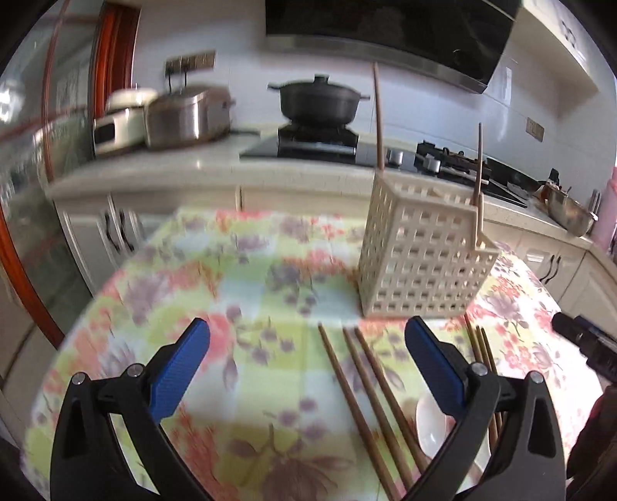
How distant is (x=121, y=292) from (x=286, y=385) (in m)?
0.249

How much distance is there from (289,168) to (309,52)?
0.700 metres

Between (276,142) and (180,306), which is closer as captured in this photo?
(180,306)

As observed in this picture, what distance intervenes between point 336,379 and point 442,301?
146 millimetres

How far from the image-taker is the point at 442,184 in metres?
0.238

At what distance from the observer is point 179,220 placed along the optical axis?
16.51 inches

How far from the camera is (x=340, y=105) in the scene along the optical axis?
52.7 cm

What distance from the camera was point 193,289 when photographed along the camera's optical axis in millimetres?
272

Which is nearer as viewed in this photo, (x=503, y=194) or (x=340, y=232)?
(x=340, y=232)

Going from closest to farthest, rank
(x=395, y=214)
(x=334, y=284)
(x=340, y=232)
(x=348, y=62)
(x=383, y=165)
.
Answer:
1. (x=395, y=214)
2. (x=383, y=165)
3. (x=334, y=284)
4. (x=340, y=232)
5. (x=348, y=62)

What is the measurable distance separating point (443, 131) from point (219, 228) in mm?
1003

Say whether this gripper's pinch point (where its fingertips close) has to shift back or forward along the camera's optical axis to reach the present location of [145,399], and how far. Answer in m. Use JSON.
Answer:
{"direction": "back", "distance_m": 0.077}

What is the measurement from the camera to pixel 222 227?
40.3 centimetres

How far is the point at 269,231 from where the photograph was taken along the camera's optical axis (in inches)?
15.92

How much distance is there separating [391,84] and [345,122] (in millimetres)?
432

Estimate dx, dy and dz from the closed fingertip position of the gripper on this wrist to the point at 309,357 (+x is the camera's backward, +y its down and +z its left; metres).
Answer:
(-0.080, 0.063, -0.003)

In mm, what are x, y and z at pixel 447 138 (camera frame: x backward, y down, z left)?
(-844, -516, -632)

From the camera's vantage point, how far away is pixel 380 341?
230 millimetres

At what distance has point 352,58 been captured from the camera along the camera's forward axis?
693mm

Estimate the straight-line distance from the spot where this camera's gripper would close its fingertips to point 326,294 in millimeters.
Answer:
158

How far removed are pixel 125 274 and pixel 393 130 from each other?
3.341 feet

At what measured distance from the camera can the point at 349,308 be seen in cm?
26.8

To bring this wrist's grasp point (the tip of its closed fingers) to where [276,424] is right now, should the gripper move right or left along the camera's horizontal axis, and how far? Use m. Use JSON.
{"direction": "left", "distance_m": 0.024}

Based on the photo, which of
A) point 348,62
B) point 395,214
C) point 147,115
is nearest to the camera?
point 395,214

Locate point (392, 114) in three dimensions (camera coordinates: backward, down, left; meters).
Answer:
(-0.820, -0.576, -0.353)

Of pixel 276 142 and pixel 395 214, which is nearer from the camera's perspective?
pixel 395 214

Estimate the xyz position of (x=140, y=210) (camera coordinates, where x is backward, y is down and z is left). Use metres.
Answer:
(-0.478, -0.107, 0.412)
